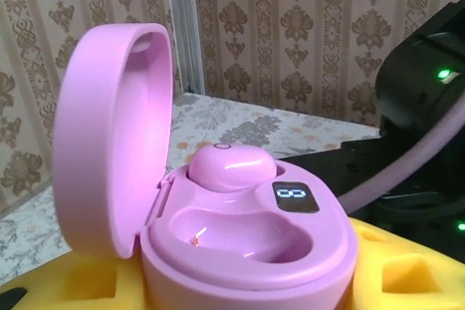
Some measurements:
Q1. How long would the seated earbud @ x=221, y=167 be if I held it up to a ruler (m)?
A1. around 0.020 m

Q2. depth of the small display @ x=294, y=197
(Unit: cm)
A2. around 8.0 cm

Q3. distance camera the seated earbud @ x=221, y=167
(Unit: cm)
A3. around 8.6 cm

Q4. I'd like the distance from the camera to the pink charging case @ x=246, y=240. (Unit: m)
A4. around 0.071 m

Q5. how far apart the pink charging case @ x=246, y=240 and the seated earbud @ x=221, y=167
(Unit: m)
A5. around 0.019 m

